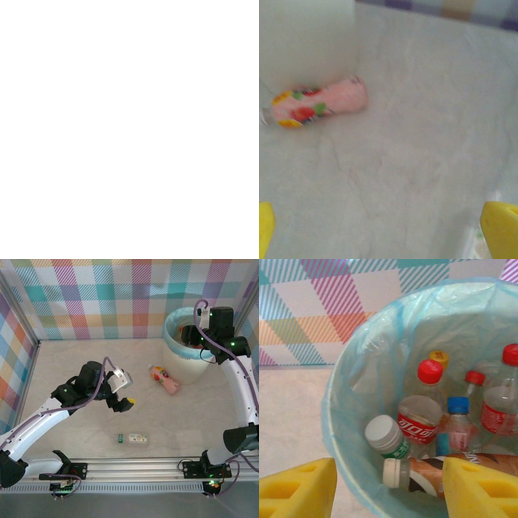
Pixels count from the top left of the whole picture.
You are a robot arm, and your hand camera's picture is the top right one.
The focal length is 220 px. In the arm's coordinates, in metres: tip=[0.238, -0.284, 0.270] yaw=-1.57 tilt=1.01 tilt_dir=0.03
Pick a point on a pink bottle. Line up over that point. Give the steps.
Pink bottle: at (321, 104)
Where the gripper would land: (386, 248)
Offset right in the picture ≈ -0.108 m
Offset up in the picture ≈ 0.224 m
Picture right, in the arm's axes = (cos(yaw), sin(yaw)) = (cos(-1.57), sin(-1.57)) = (0.001, -1.000)
Picture up, in the arm's axes = (-sin(yaw), cos(yaw)) = (1.000, 0.001)
Move = offset right × picture right + offset up × picture up = -0.108 × (0.001, -1.000) + 0.224 × (1.000, 0.001) = (0.224, 0.108) m
New position = tip + move = (0.238, -0.284) + (0.224, 0.108) = (0.462, -0.176) m
Distance to move = √(0.224² + 0.108²) = 0.249 m
Lined up already (within 0.02 m)? 0.249 ≥ 0.02, so no
